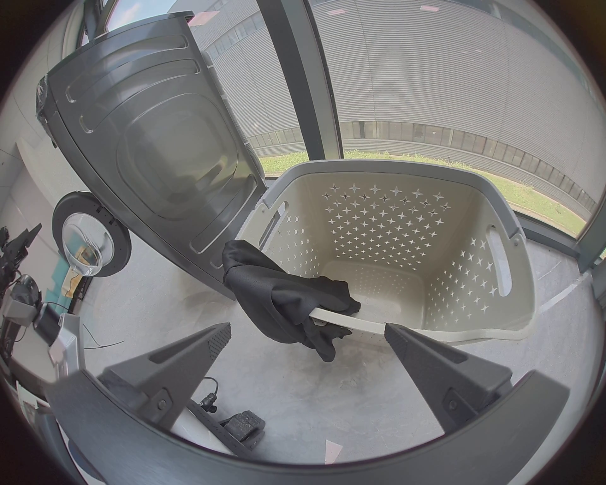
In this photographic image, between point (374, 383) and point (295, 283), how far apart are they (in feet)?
1.254

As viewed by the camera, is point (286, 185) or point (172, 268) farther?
point (172, 268)

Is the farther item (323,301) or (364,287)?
(364,287)

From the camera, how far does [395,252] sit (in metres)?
0.399

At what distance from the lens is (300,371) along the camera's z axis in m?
0.385

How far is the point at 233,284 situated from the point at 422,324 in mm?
464

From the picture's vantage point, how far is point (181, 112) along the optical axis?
0.254m

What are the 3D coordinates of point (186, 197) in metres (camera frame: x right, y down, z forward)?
(-0.278, -0.107, 0.331)

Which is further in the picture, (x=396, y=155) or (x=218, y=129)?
(x=396, y=155)

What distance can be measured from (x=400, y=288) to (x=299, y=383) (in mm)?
397

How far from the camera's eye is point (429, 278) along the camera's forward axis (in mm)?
381

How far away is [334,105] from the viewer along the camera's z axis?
46.5 cm

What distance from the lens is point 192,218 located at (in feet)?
1.168

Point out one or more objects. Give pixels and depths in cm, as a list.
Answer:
- white laundry basket (392, 165): 23.9 cm
- black garment (272, 297): 17.0 cm

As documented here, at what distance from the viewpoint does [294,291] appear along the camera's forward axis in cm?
17.8

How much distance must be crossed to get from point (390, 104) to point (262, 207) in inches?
20.72

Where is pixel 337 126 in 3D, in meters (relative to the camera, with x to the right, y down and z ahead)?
(0.124, -0.428, 0.523)

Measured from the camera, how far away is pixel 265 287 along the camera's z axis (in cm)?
17.3
